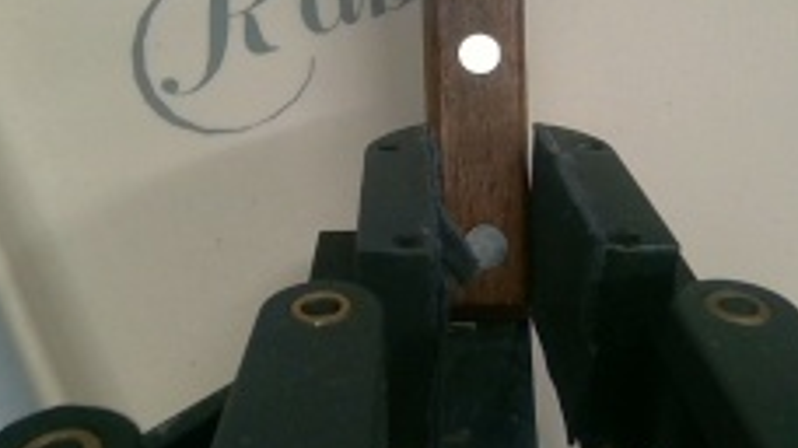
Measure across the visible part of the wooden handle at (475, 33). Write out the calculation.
True size ≈ 1.3 cm
Edges: (426, 36), (524, 32)
Apparent size = √((524 - 426)² + (36 - 32)²) = 98 px
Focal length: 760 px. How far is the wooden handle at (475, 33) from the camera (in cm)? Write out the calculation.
Distance from the camera = focal length · true size / apparent size = 760 · 1.3 / 98 = 10.1 cm
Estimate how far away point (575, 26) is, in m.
0.148
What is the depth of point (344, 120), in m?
0.128
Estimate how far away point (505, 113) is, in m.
0.100
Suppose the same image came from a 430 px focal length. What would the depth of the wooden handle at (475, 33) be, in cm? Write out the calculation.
Distance from the camera = focal length · true size / apparent size = 430 · 1.3 / 98 = 5.7 cm
